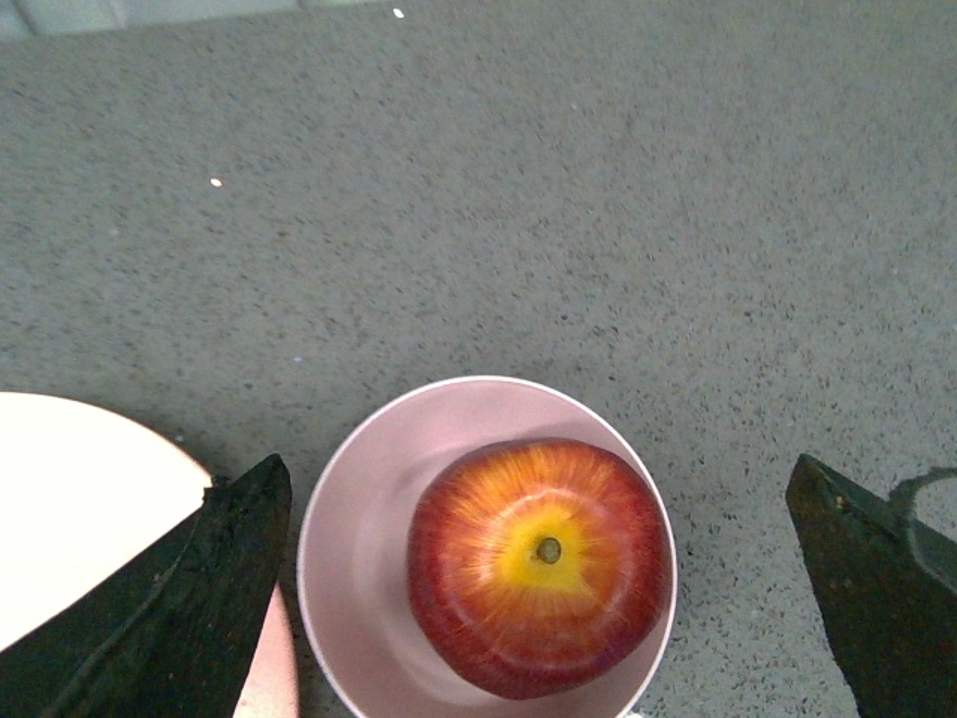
Measured from the gripper's fingertips, which is farther: the bowl at (377, 657) or the apple?

the bowl

So in this shot, is the bowl at (377, 657) right or left of the plate at (94, 485)?

right

Is the bowl at (377, 657) down or up from the plate at (94, 485), going by the image?

down

Can you tell me whether moving the gripper 4 cm forward would bring its fingertips beyond the plate at (94, 485)? Return a boolean.

false

